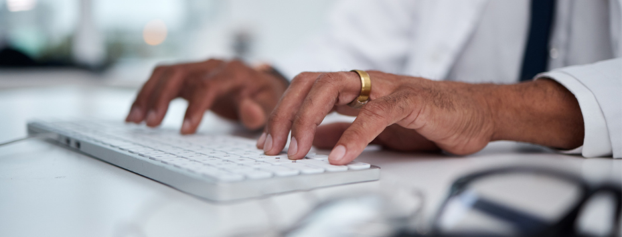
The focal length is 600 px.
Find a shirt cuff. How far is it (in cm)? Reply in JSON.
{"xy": [589, 114], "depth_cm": 38.4}
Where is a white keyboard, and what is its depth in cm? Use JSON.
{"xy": [202, 159], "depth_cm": 32.9}
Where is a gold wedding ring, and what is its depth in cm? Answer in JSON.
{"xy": [363, 90], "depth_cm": 38.9}
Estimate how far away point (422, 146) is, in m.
0.421
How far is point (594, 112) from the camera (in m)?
0.385
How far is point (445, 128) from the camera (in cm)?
38.1
